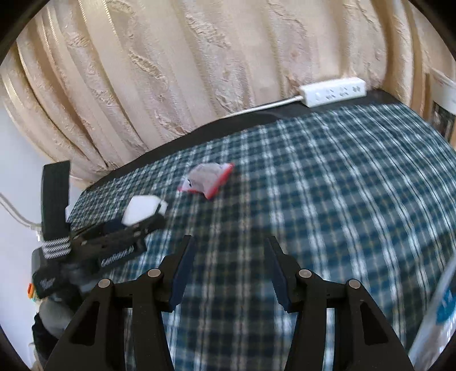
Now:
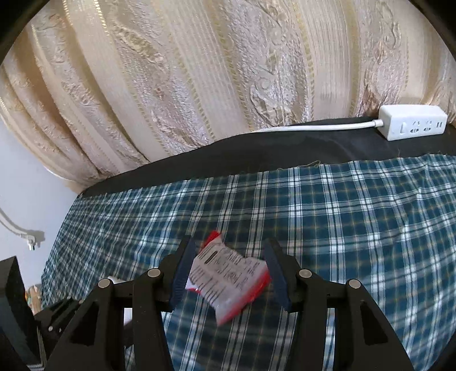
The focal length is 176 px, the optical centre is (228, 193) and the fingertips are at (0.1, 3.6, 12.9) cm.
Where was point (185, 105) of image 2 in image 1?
[177, 105]
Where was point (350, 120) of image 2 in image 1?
[281, 100]
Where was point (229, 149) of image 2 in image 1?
[206, 130]
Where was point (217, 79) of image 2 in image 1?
[196, 88]
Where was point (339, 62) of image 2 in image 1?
[267, 67]
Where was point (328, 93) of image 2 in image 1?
[263, 86]
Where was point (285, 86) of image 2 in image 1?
[236, 87]
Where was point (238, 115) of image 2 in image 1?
[210, 108]
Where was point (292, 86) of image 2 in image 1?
[240, 87]
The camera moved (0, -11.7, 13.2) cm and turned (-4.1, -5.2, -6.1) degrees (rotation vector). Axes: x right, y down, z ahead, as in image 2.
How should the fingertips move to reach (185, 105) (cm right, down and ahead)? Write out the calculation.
Same point in image 1: (177, 105)
Lens distortion: too large to triangulate
Estimated depth ≈ 23.5 cm
Right of the camera ≈ -6.4 cm
Down from the camera ≈ -13.2 cm
Offset = (right, down, depth) - fingertips = (-6.4, -13.2, 23.5) - (0.1, 3.6, 12.9) = (-6.5, -16.8, 10.6) cm
Is that point where the fingertips would close? no
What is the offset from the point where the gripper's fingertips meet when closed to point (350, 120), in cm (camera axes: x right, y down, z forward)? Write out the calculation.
Same point in image 1: (281, 100)
Lens distortion: too large to triangulate
Estimated depth ≈ 19.9 cm
Right of the camera ≈ 18.3 cm
Down from the camera ≈ -11.0 cm
Offset = (right, down, depth) - fingertips = (18.3, -11.0, 19.9) - (0.1, 3.6, 12.9) = (18.2, -14.6, 7.0) cm
Is that point where the fingertips would close? no
